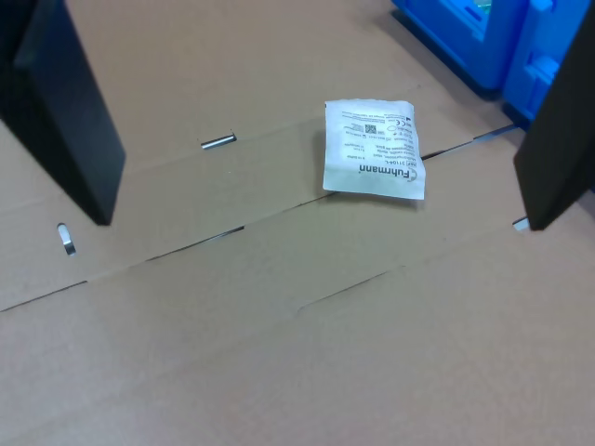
camera distance: the spot at (325,88) less than the spot at (387,151)? No
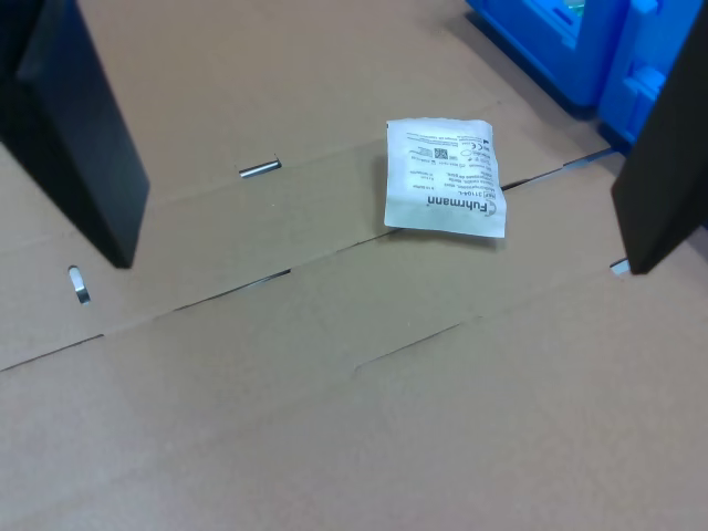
camera distance: the spot at (172,351) less than the spot at (86,168)? No
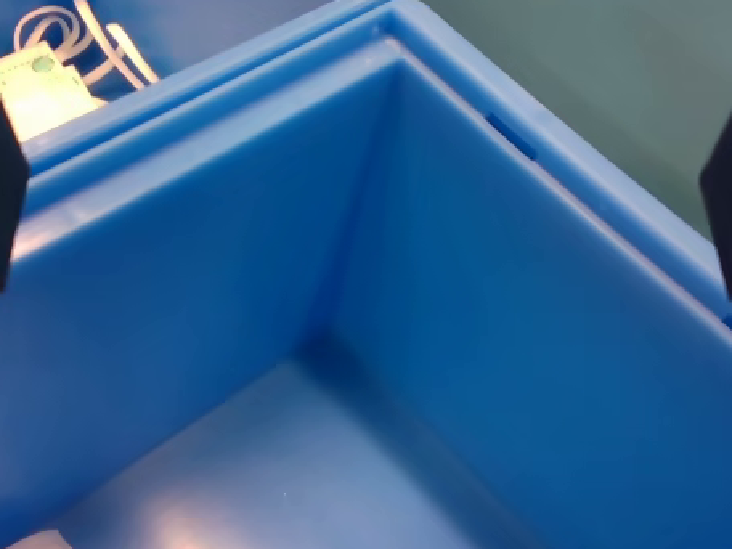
camera distance: the spot at (615,429) less than the spot at (361,443)? Yes
